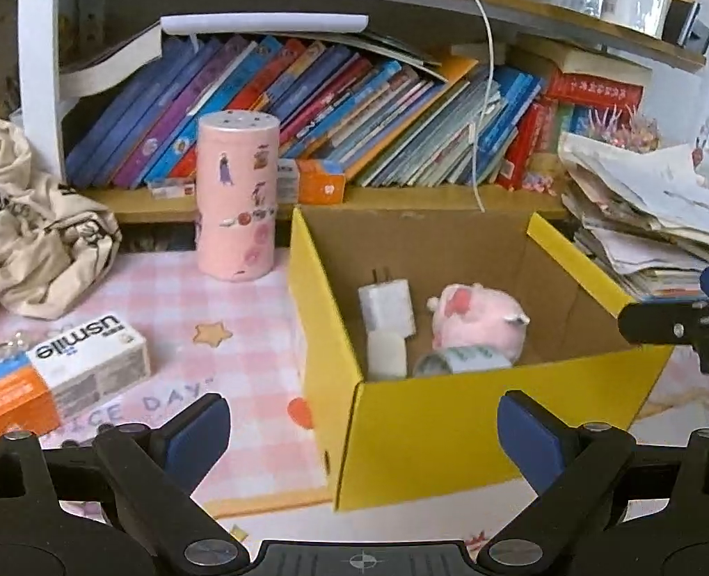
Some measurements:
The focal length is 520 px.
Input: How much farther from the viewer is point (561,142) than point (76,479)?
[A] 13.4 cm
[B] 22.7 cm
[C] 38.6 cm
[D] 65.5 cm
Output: D
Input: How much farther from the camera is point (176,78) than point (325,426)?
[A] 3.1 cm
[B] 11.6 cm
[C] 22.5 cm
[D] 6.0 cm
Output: C
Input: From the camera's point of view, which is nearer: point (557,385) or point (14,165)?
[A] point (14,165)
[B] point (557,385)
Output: B
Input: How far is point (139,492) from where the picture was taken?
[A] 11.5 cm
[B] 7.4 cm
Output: B
